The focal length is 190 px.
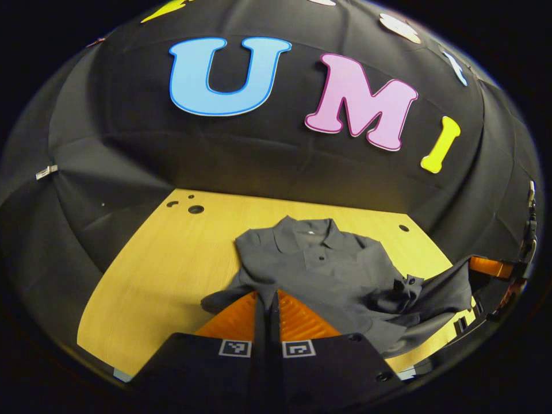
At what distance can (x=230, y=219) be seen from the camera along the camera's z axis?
571mm

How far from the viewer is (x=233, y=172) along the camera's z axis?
0.60m

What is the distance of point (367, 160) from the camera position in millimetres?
567

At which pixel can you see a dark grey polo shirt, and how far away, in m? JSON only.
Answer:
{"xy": [326, 270], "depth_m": 0.421}

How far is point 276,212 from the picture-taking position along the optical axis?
641 millimetres

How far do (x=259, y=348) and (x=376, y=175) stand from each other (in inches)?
27.31

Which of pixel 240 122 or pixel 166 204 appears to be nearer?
pixel 240 122

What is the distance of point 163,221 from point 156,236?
75 mm

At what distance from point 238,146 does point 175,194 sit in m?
0.34

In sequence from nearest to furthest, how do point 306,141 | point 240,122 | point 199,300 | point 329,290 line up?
point 199,300 < point 329,290 < point 240,122 < point 306,141

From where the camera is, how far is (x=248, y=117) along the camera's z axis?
453 mm

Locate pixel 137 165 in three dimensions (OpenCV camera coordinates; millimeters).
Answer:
(-499, -176, 512)

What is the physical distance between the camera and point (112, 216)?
1.698ft

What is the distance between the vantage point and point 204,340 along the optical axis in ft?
0.21

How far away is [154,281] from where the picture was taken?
0.30 meters

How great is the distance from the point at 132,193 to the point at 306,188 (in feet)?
2.20

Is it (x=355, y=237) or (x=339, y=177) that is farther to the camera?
(x=339, y=177)

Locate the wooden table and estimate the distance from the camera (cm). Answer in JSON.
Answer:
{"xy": [160, 276], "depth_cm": 31.9}

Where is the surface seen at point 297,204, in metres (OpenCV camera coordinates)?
(0.084, -0.012, 0.712)
